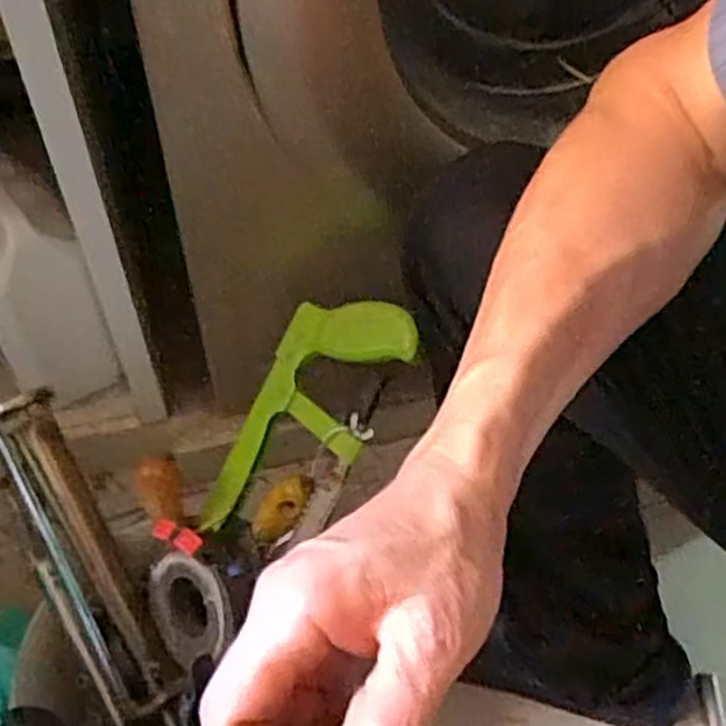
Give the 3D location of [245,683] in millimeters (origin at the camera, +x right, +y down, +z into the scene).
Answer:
(-37, 100, 255)

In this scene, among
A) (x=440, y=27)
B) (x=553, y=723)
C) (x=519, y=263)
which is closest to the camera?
(x=519, y=263)

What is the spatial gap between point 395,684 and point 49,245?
506mm

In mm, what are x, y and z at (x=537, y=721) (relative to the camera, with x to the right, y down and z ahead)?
(150, 307, 692)

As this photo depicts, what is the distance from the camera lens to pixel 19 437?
1.936ft

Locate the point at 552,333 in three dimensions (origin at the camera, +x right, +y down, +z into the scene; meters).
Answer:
(0.079, -0.013, 0.334)

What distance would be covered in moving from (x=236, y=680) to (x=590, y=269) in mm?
217

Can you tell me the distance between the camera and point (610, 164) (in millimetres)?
363

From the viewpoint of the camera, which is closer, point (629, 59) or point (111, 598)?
point (629, 59)

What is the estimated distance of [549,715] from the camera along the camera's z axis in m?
0.696

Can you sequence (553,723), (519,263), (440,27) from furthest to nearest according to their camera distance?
(553,723), (440,27), (519,263)

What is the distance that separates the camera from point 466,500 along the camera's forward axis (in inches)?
11.50

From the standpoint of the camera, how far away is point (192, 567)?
55.9 cm

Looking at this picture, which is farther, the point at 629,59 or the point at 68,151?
the point at 68,151

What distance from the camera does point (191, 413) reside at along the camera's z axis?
2.609 feet

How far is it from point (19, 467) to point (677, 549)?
617 millimetres

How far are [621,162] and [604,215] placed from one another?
2.8 centimetres

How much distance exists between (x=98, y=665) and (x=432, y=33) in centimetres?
50.3

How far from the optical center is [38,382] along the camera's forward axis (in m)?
0.744

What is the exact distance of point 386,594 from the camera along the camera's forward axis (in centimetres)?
26.5

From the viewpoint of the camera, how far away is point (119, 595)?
60.1 centimetres

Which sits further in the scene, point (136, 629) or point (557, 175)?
point (136, 629)

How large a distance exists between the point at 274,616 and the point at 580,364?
17.7 cm
